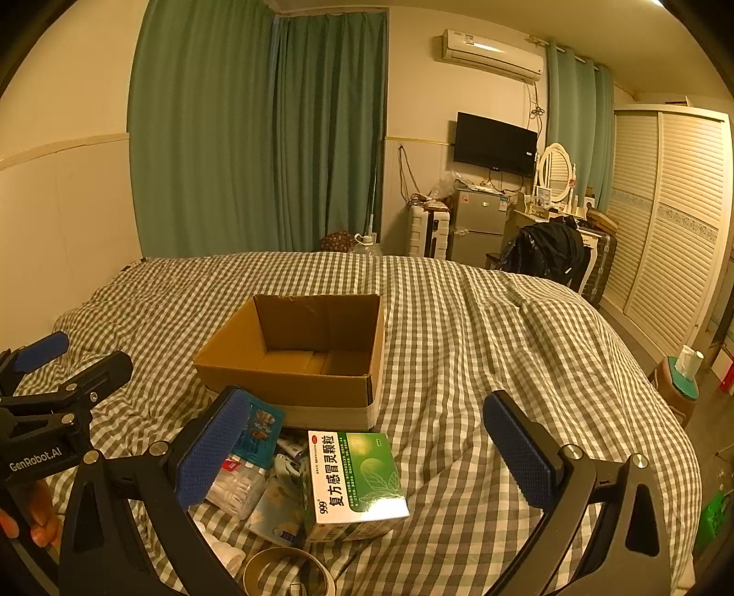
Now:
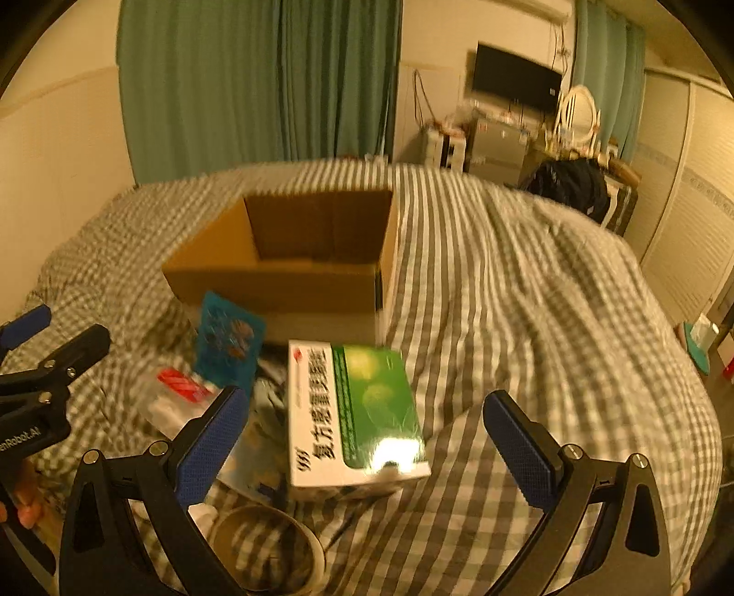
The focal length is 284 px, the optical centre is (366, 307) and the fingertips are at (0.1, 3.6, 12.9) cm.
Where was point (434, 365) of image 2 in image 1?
[415, 441]
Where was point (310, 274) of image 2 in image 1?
[316, 377]
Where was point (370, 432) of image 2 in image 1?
[367, 489]
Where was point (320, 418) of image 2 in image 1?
[332, 480]
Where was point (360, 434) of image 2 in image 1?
[360, 490]
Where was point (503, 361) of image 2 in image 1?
[469, 434]
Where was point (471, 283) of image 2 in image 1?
[446, 370]
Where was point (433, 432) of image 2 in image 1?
[415, 489]
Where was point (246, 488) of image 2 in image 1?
[270, 534]
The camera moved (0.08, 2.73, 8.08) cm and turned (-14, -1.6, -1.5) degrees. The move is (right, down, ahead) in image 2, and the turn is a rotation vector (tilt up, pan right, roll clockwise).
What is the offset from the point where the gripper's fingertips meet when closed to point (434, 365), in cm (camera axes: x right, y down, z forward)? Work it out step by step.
Same point in image 1: (415, 441)
Lens distortion: too large to triangulate
Estimated depth ≈ 25.1 cm
Right of the camera ≈ 6.2 cm
Down from the camera ≈ 5.3 cm
Offset = (right, down, depth) - fingertips = (6.2, 5.3, 25.1) - (0.1, 3.6, 12.9) = (6.1, 1.7, 12.2) cm
Between the fingers? no
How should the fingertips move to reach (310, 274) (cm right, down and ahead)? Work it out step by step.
Same point in image 1: (316, 377)
Lens distortion: too large to triangulate
Estimated depth ≈ 20.4 cm
Right of the camera = (x - centre x) × depth / focal length = (310 - 366) × 20.4 / 284 = -4.0 cm
Down from the camera = (y - centre y) × depth / focal length = (274 - 307) × 20.4 / 284 = -2.4 cm
Offset = (right, down, depth) - fingertips = (-4.0, -2.4, 20.4) - (0.1, 3.6, 12.9) = (-4.1, -6.0, 7.5) cm
Between the fingers? no
